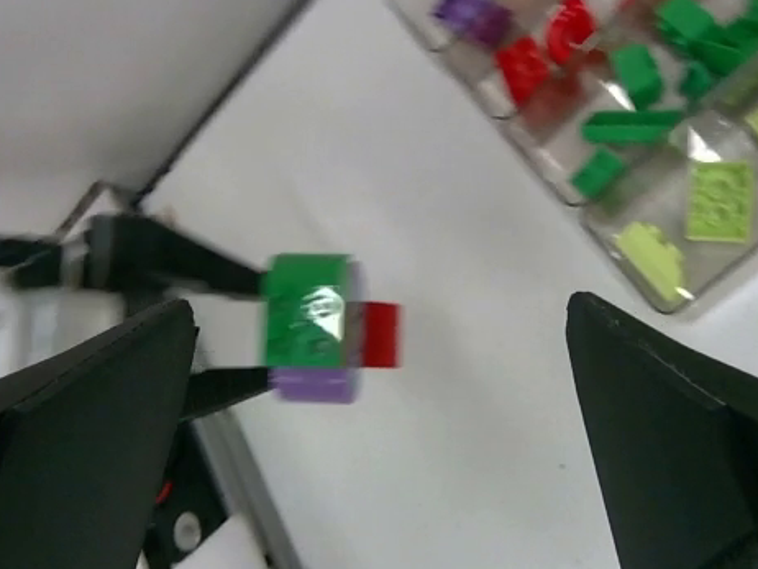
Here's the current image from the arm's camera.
Looking at the image, the green lego at pixel [721, 184] is positioned relative to the purple lego at pixel [466, 12] in this vertical direction: down.
The purple lego at pixel [466, 12] sits, compared with the green lego at pixel [721, 184], to the left in the photo.
